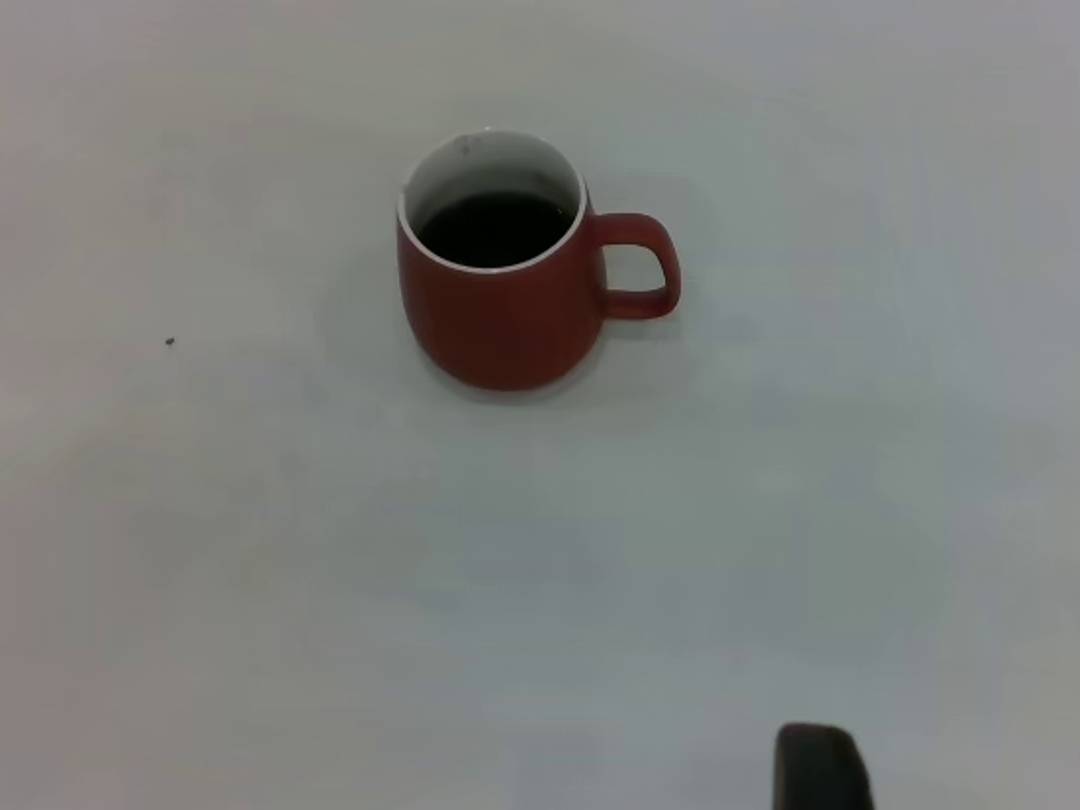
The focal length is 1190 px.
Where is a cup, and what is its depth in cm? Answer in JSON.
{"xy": [505, 284], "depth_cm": 48.4}
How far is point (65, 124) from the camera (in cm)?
63.2
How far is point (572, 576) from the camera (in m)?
0.513
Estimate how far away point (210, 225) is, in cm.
60.2
